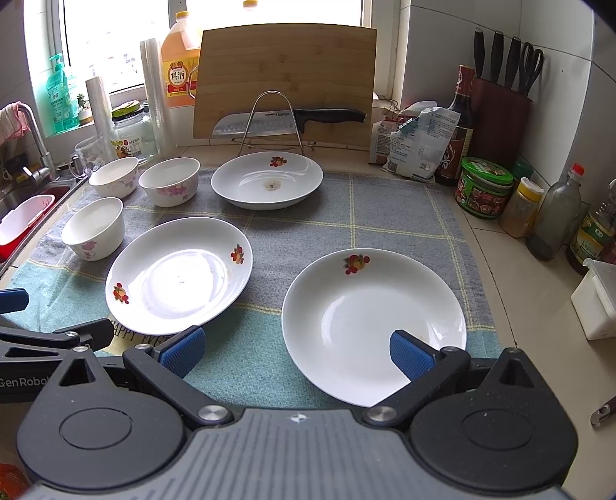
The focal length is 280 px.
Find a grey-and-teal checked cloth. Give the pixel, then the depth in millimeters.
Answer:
[385, 215], 418 millimeters

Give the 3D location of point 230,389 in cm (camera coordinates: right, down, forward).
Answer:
(-6.0, 11.3, 23.6)

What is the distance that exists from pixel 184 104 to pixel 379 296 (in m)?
0.60

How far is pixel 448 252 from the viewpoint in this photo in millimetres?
361

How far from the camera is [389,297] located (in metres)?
0.30

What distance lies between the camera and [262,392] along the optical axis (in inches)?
9.25

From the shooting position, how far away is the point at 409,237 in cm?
38.3

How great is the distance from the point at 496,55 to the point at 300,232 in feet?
1.75

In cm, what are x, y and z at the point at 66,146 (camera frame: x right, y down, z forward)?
(-75.1, -38.0, 64.5)

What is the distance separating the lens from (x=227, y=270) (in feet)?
1.08

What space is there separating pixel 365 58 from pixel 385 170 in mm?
229

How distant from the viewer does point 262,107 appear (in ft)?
1.58

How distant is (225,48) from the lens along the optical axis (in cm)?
44.4

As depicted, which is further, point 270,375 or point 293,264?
point 293,264

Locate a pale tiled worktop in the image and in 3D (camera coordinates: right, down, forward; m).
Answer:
(501,269), at (0.294, 0.009, 0.339)

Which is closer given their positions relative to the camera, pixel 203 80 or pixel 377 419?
pixel 377 419

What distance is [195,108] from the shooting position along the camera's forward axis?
501mm

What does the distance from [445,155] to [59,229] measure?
0.75 meters

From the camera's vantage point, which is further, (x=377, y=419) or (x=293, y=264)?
(x=293, y=264)
